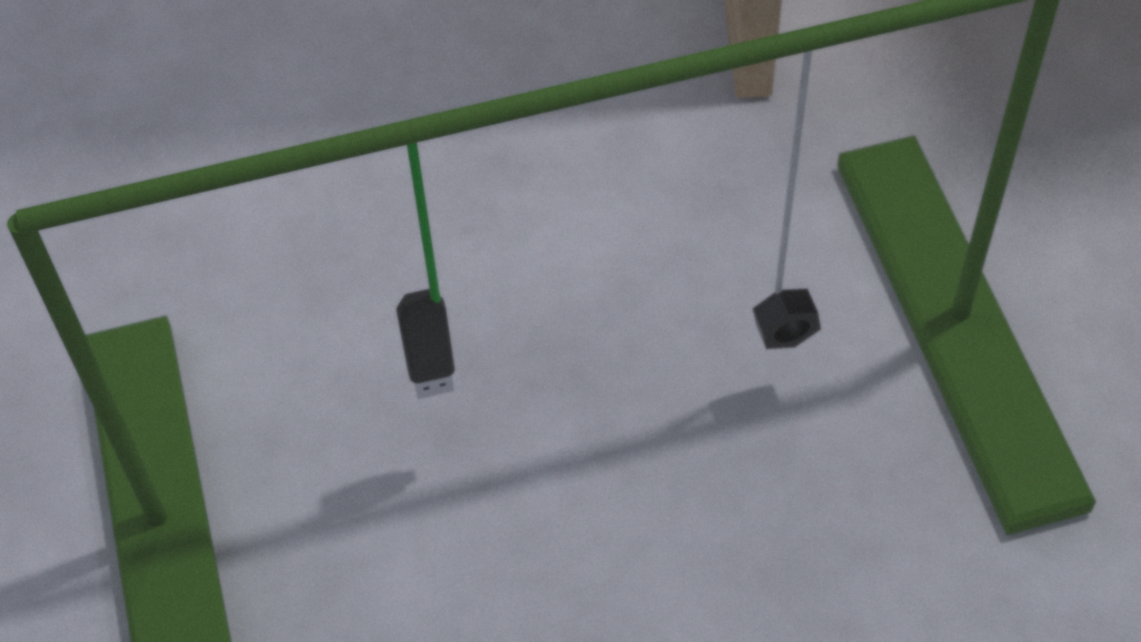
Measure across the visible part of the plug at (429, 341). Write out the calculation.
Actual size ≈ 1.5 cm
Opposite edges: (403, 347), (450, 338)
Apparent size = √((450 − 403)² + (347 − 338)²) = 48 px
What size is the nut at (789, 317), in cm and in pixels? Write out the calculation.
Actual size ≈ 2.0 cm
Opposite edges: (759, 330), (815, 307)
Apparent size = √((815 − 759)² + (330 − 307)²) = 61 px
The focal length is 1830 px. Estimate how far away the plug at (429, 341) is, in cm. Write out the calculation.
Depth = focal length × actual size ÷ apparent size = 1830 × 1.5 ÷ 48 = 57.2 cm
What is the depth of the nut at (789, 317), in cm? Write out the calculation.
Depth = focal length × actual size ÷ apparent size = 1830 × 2.0 ÷ 61 = 60.0 cm
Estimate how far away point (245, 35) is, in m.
0.73
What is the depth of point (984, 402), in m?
0.62
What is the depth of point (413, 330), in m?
0.55
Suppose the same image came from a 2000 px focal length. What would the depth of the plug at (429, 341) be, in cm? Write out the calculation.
Depth = focal length × actual size ÷ apparent size = 2000 × 1.5 ÷ 48 = 62.5 cm
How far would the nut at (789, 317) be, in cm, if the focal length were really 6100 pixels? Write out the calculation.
Depth = focal length × actual size ÷ apparent size = 6100 × 2.0 ÷ 61 = 200.0 cm
